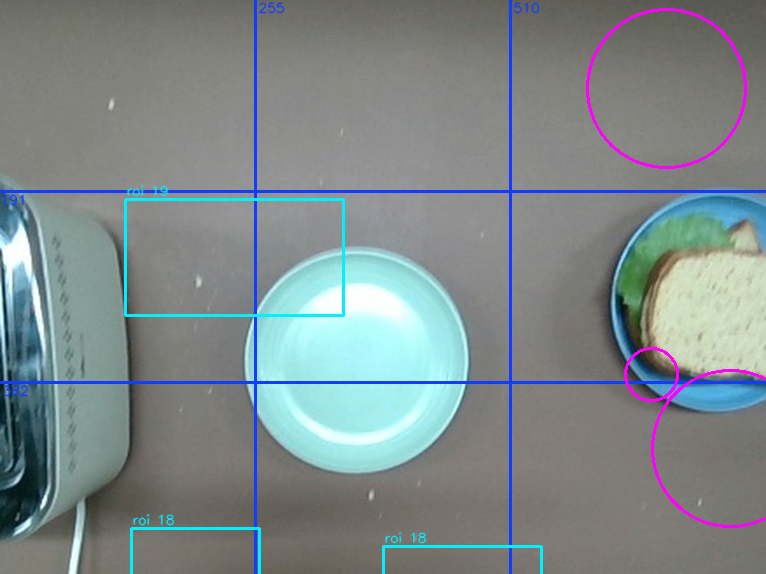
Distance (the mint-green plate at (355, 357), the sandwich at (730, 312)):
32.3 cm.
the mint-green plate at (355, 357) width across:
19.8 cm.
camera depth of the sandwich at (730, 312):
56.8 cm.
